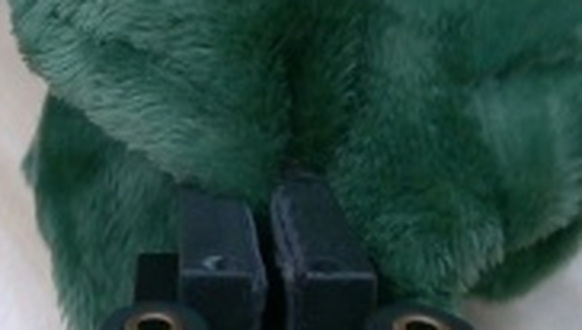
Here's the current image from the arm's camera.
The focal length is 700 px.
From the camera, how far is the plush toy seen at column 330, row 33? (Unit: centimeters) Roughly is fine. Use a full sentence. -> The distance between the lens and the plush toy seen at column 330, row 33 is 10 cm.
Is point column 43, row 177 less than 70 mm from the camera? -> no
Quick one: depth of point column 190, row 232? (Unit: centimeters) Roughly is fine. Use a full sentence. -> Along the camera's viewing axis, point column 190, row 232 is 8 cm out.
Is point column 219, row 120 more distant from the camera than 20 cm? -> no
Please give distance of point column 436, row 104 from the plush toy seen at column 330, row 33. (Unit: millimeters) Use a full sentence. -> A string stretched from point column 436, row 104 to the plush toy seen at column 330, row 33 would measure 18 mm.
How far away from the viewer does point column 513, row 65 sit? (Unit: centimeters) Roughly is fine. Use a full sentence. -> The camera sees point column 513, row 65 at a depth of 11 cm.
